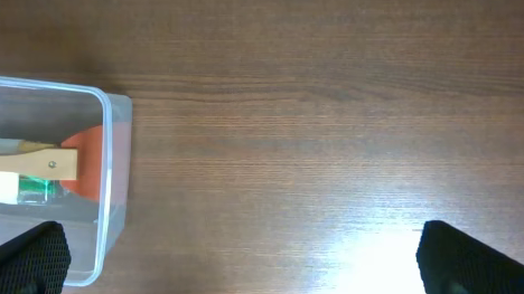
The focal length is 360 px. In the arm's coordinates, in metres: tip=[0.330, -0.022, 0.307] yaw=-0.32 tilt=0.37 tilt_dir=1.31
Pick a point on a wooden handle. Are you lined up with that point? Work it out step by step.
Wooden handle: at (47, 163)
Going straight down, the gripper lands at: (244, 122)
Error right in the image ~ -0.210 m
Error up in the image ~ -0.044 m
Image right, in the arm's axes = (cos(yaw), sin(yaw)) = (cos(-0.32), sin(-0.32)) = (0.949, -0.315)
Image up, in the arm's axes = (-sin(yaw), cos(yaw)) = (0.315, 0.949)
Move = error right * image right + error up * image up = -0.210 * (0.949, -0.315) + (-0.044) * (0.315, 0.949) = (-0.213, 0.024) m
Target = tip + move = (0.330, -0.022) + (-0.213, 0.024) = (0.117, 0.002) m
Distance to move = sqrt((-0.213)**2 + 0.024**2) = 0.214 m
Lined up (within 0.02 m)? 0.214 >= 0.02, so no
